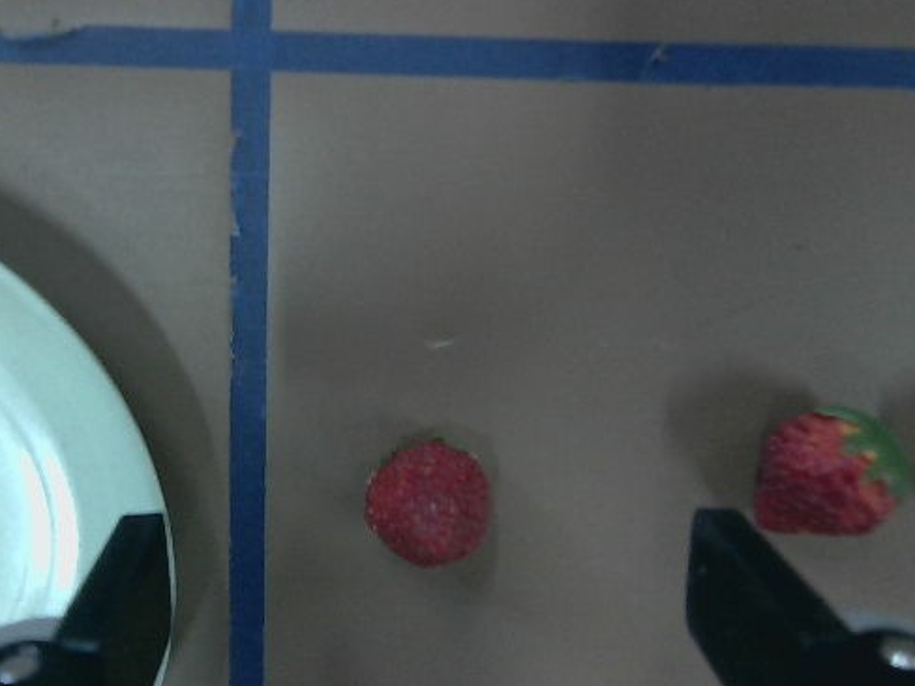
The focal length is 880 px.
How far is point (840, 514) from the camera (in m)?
0.21
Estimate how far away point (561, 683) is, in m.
0.25
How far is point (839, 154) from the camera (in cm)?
21.7
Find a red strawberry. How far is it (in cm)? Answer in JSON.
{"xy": [430, 492], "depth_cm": 20.9}
